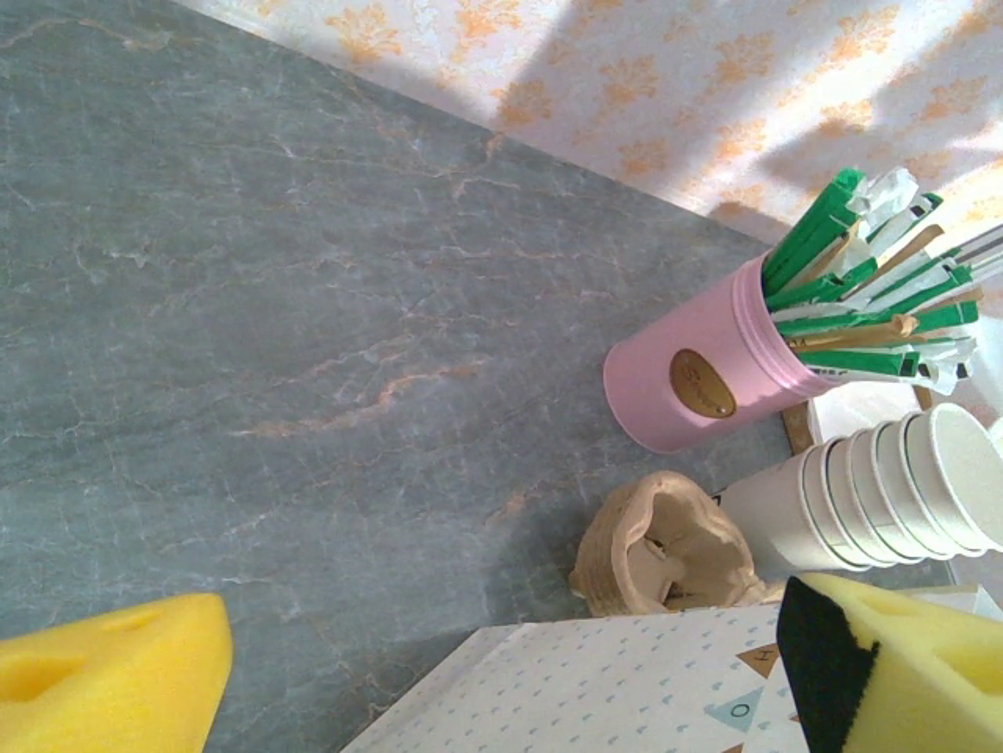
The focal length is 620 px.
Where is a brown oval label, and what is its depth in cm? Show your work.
Position in the image: (698, 385)
Endpoints: (674, 356), (723, 417)
Size in the image = √((723 - 674)² + (417 - 356)²) = 78 px
Physical size ≈ 5.5 cm
Distance from the camera = focal length × physical size / size in the image = 620 × 5.5 / 78 = 43.7 cm
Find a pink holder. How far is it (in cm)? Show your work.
Position in the image: (715, 352)
Endpoints: (673, 311), (738, 425)
Size in the image = √((738 - 673)² + (425 - 311)²) = 131 px
Physical size ≈ 9.5 cm
Distance from the camera = focal length × physical size / size in the image = 620 × 9.5 / 131 = 45.0 cm
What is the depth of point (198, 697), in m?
0.087
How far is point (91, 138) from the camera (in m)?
0.366
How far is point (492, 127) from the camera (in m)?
0.561
